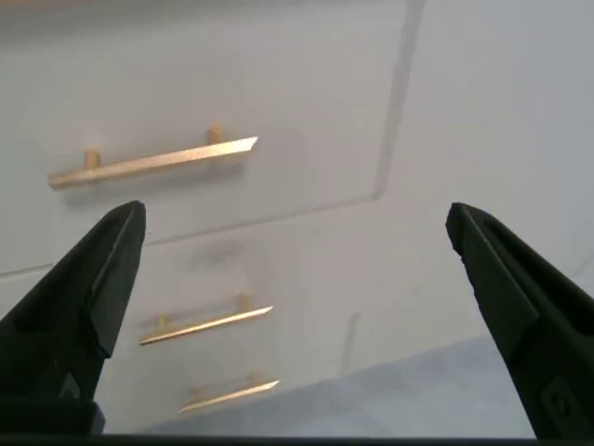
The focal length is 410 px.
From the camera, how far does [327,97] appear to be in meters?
0.31

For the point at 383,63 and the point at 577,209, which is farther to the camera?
the point at 577,209

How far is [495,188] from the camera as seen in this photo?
46.1 centimetres

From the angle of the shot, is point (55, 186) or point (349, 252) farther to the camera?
point (349, 252)

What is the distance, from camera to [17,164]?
0.873ft

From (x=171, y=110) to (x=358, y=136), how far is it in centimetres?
15.8

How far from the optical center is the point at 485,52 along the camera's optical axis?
320mm

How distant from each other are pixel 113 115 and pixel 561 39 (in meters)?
0.35

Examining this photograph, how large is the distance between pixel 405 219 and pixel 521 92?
0.16 metres

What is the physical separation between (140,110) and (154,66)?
0.111 feet

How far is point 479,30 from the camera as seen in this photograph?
30.3 centimetres

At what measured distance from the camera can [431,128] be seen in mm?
365

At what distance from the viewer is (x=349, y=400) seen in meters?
0.83

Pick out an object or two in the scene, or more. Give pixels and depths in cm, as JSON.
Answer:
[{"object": "top handle", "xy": [154, 164], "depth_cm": 29.4}]

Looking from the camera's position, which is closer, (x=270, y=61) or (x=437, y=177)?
(x=270, y=61)

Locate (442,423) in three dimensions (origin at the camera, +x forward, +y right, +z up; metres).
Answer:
(0.805, 0.283, -0.392)

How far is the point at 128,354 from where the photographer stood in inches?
18.43

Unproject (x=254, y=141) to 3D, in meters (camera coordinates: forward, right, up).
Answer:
(0.312, -0.034, 0.063)
